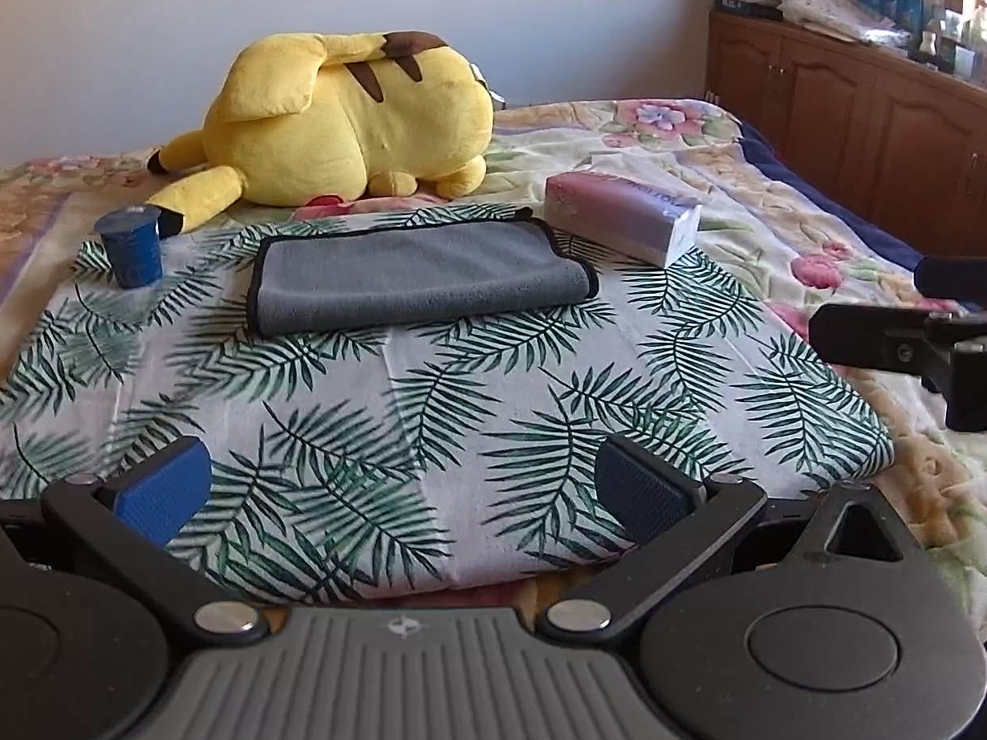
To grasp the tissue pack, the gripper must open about 7.4 cm.
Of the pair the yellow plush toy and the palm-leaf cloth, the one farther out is the yellow plush toy.
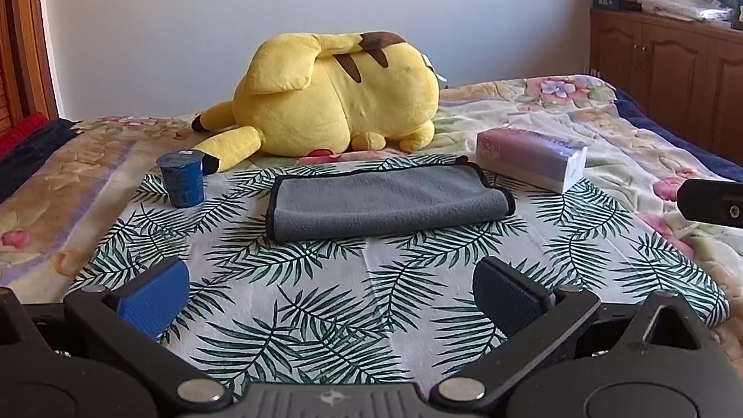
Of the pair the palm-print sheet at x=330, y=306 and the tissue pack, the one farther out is the tissue pack.
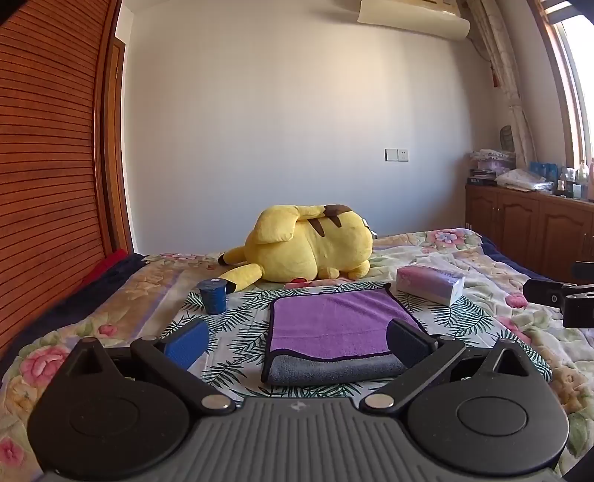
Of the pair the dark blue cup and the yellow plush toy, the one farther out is the yellow plush toy.
